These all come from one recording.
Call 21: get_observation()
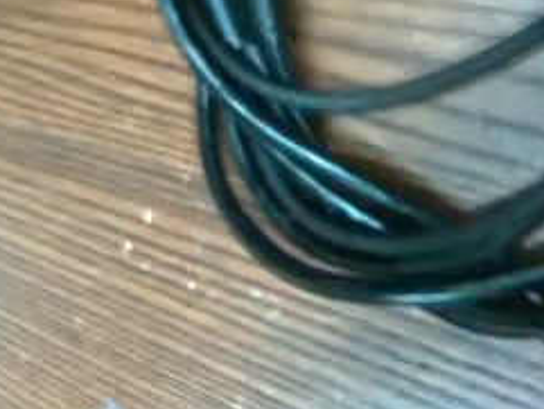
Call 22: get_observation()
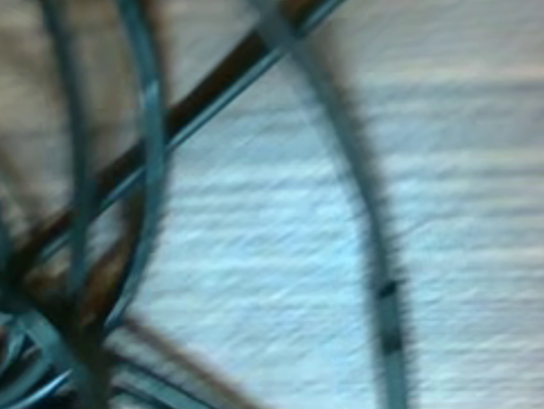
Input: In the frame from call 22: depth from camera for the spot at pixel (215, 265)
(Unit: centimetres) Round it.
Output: 15 cm
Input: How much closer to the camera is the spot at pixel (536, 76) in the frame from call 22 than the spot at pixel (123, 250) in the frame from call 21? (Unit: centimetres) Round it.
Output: 5 cm
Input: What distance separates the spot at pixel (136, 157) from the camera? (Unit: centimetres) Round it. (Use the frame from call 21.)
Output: 18 cm
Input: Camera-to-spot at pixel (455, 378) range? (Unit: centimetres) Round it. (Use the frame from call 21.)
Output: 15 cm
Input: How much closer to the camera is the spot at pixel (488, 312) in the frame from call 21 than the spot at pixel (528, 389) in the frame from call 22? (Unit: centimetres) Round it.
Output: 4 cm
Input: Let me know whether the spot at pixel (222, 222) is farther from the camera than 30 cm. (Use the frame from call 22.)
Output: No
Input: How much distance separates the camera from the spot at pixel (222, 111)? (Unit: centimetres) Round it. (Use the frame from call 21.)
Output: 16 cm
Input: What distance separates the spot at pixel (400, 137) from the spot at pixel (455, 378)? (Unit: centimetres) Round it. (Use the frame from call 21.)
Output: 5 cm
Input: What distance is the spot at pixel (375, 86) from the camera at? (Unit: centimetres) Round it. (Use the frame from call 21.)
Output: 15 cm
